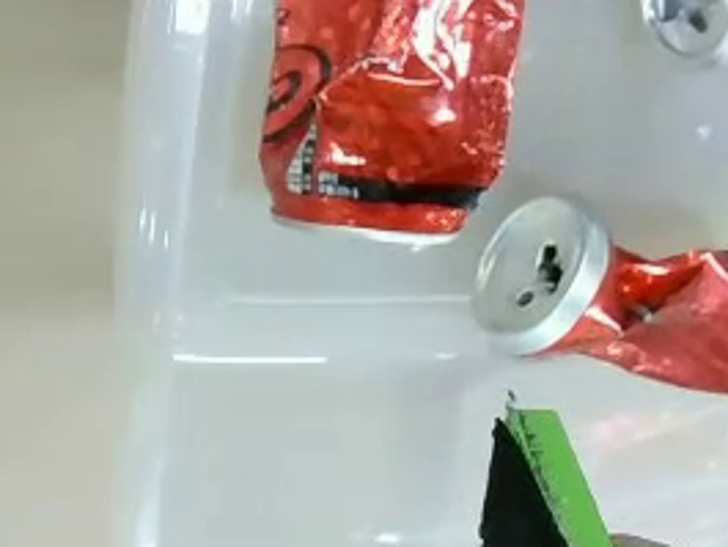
What's the range from the camera to the surface at <86, 257> (inches)?
=> The camera is 15 inches from the surface at <86, 257>.
distance from the surface at <45, 213> to the surface at <86, 257> (inches)?
=> Around 1 inch, point to point.
Determine whether the surface at <1, 540> is located at a distance greater than 21 inches from the camera.
=> no
What distance separates the surface at <39, 386> from the camera (inches)?
=> Depth: 15 inches.
What distance is the surface at <42, 529> from the camera at (inches)?
=> It's 16 inches away.
how far away is the surface at <108, 83> from the camera in this shot
(in inches)
=> It's roughly 14 inches from the lens.
Depth estimate for the surface at <70, 300>, please. (in inches)
=> About 15 inches.
